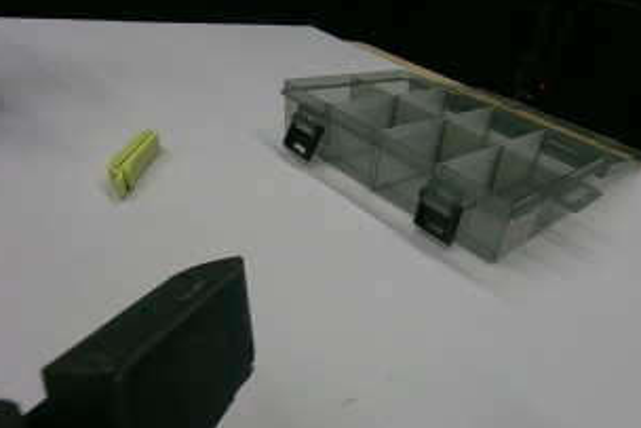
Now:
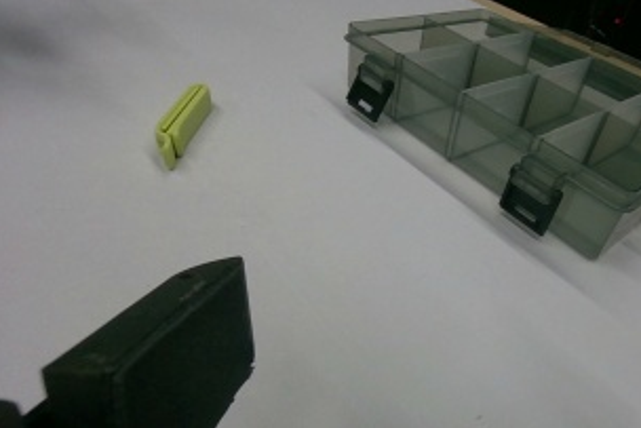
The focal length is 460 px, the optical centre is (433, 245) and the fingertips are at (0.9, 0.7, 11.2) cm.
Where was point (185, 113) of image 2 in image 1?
[136, 153]
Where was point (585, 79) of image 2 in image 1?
[490, 124]
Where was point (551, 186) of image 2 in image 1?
[452, 202]
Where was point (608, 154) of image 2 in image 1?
[511, 184]
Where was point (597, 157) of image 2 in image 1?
[501, 185]
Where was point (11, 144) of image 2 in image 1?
out of view
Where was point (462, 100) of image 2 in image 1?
[380, 138]
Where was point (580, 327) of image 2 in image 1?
[480, 314]
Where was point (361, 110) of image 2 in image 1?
[296, 152]
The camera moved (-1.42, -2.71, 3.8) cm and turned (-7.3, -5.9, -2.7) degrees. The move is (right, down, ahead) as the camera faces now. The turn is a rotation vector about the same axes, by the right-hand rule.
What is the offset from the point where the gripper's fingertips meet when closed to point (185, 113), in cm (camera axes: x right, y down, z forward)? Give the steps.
Same point in image 1: (136, 153)
Lens distortion: small
Without the rotation = (136, 153) rotated by (7.3, 5.9, 2.7) degrees = (196, 85)
Parallax in y = 85 - 113 = -28 px
Pixels from centre = 85 - 245 = -160 px
Depth = (focal length * move down - pixels from centre * move ahead) / parallax = (460 * (-2.71) - (-160) * 3.8) / (-28) = (-1246.6 - (-608)) / (-28) = -638.6 / (-28) = 22.8 cm
Right of the camera: about -12.4 cm
Down from the camera: about -6.7 cm
Offset = (right, down, depth) - fingertips = (-12.4, -6.7, 22.8) - (0.9, 0.7, 11.2) = (-13.3, -7.4, 11.6) cm
Between the fingers? no
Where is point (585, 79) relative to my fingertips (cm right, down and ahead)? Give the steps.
Same point in image 1: (490, 124)
Lens distortion: small
Without the rotation = (490, 124) rotated by (7.3, 5.9, 2.7) degrees = (550, 60)
Parallax in x = 550 - 585 = -35 px
Pixels from centre = 550 - 433 = 117 px
Depth = (focal length * move right - pixels from centre * move ahead) / parallax = (460 * (-1.42) - 117 * 3.8) / (-35) = (-653.2 - 444.6) / (-35) = -1097.8 / (-35) = 31.4 cm
Right of the camera: about 10.4 cm
Down from the camera: about -11.5 cm
Offset = (right, down, depth) - fingertips = (10.4, -11.5, 31.4) - (0.9, 0.7, 11.2) = (9.5, -12.2, 20.2) cm
Between the fingers? no
